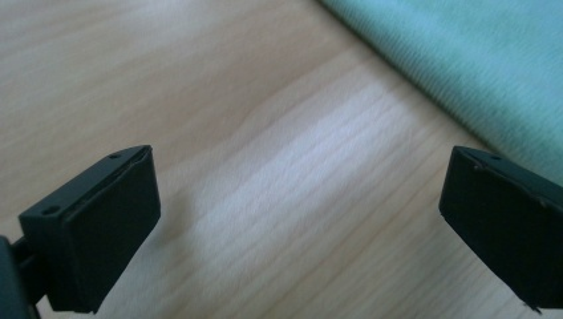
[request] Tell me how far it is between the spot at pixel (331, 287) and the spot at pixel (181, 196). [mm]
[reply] 63
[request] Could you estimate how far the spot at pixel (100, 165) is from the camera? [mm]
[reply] 71
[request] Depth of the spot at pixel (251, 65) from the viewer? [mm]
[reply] 135
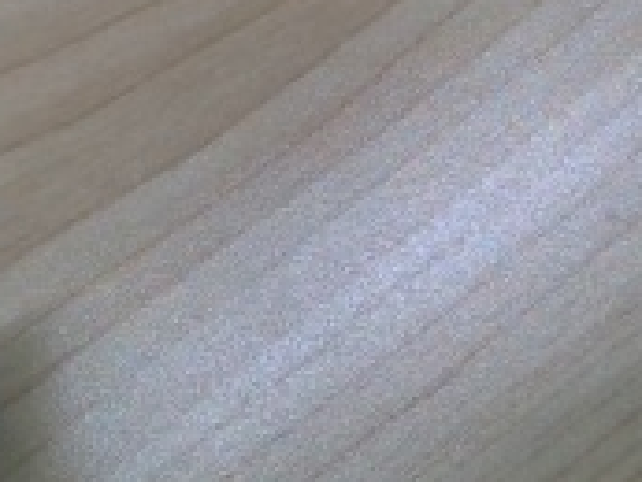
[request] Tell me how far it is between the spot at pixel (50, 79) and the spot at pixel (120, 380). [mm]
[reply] 47
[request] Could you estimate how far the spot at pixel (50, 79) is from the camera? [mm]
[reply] 117
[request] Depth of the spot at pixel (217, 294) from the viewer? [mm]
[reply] 104
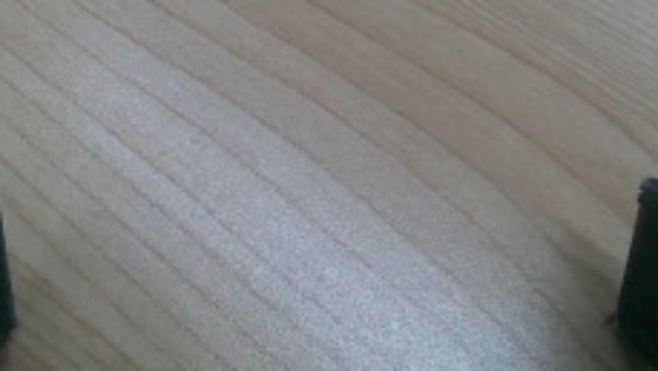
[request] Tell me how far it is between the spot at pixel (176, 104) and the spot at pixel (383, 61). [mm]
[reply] 39
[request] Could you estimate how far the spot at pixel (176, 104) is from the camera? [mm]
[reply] 111
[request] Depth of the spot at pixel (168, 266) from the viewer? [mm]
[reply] 98
